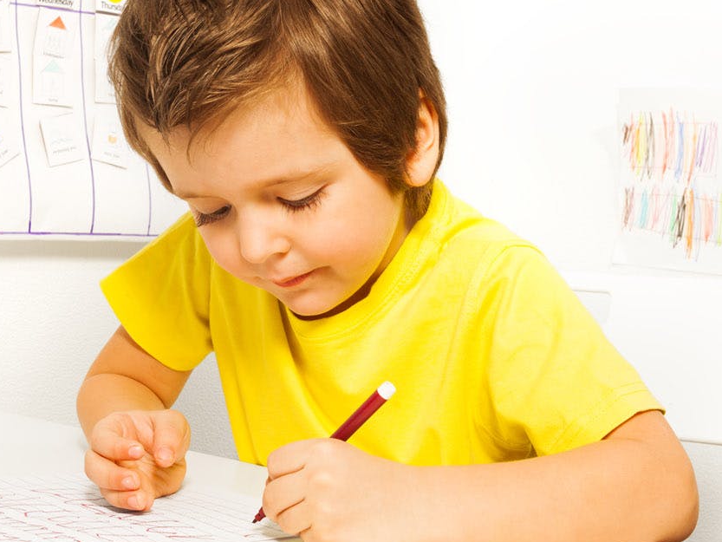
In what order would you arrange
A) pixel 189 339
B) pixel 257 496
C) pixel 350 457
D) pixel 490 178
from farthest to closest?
pixel 490 178, pixel 189 339, pixel 257 496, pixel 350 457

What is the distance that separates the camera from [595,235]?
1334 mm

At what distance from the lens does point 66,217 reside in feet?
4.04

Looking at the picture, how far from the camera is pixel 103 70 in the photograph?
1.26 m

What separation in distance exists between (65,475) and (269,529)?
0.68 feet

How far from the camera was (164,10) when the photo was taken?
786mm

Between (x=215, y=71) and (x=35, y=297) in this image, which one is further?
(x=35, y=297)

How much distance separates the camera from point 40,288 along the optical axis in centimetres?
124

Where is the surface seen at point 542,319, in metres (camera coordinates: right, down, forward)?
(0.13, 0.04, 0.82)

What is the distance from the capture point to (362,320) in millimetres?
911

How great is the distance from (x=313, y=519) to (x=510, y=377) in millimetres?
242

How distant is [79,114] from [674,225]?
2.21 feet

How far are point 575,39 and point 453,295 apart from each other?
1.90ft

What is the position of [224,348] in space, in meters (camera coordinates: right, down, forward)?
(-0.13, 0.07, 1.04)

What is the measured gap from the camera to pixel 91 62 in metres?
1.24

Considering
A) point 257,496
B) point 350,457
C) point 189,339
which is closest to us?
point 350,457

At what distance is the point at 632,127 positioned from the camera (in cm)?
130

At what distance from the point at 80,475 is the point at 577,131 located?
77cm

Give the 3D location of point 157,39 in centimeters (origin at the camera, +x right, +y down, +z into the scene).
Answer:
(-14, -16, 77)

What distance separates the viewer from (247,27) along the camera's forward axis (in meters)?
0.75

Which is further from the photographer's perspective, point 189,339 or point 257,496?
point 189,339

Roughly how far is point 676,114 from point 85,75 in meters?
0.66

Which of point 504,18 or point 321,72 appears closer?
point 321,72
